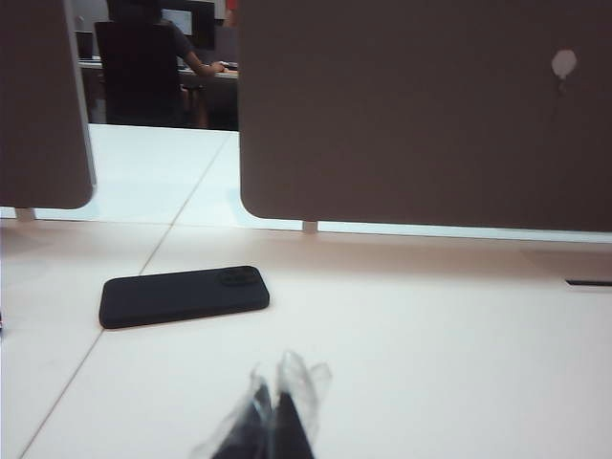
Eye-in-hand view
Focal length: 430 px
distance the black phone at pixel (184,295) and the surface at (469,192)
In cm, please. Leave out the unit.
41.0
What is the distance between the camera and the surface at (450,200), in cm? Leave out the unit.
61.6
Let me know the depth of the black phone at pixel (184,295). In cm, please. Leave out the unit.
44.0
